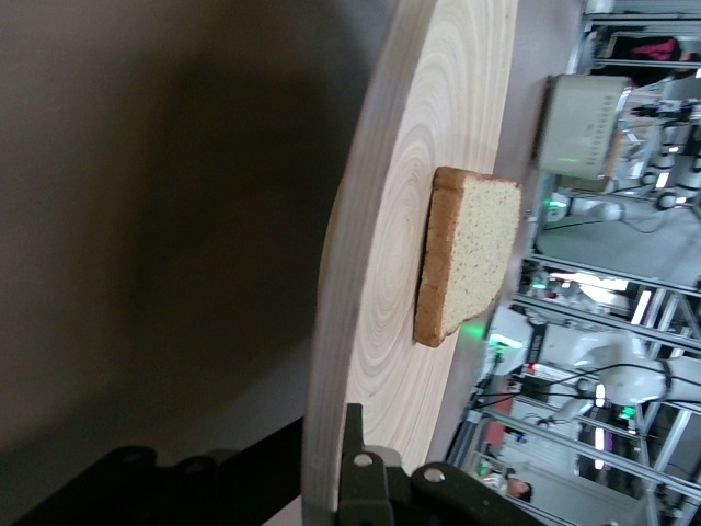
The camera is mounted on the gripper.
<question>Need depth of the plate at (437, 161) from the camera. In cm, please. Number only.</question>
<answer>22.0</answer>
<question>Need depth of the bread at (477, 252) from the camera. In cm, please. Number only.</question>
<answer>26.0</answer>
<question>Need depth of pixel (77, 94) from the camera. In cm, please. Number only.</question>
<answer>10.4</answer>
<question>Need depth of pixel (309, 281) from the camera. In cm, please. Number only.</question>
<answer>23.1</answer>
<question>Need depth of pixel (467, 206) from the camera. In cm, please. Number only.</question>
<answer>22.8</answer>
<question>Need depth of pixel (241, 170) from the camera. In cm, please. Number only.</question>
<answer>16.3</answer>
